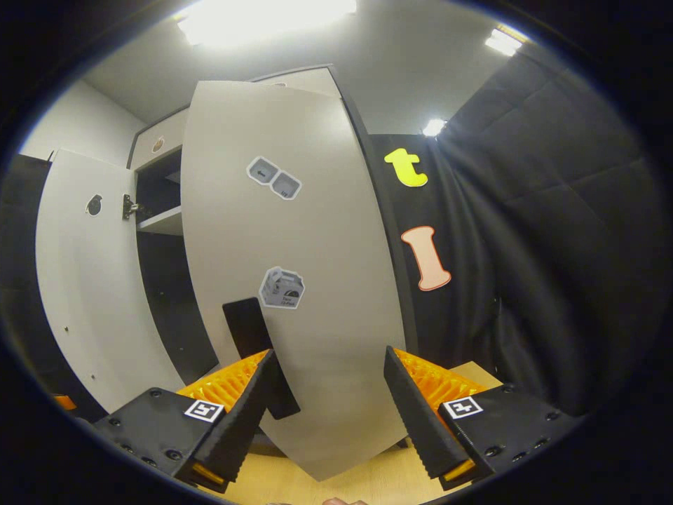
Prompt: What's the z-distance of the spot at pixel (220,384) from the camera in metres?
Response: about 0.089m

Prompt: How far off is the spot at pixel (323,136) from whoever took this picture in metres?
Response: about 0.302m

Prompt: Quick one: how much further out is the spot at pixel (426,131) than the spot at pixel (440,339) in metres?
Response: about 0.406m

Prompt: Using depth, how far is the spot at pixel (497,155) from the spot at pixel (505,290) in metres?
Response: about 0.685m

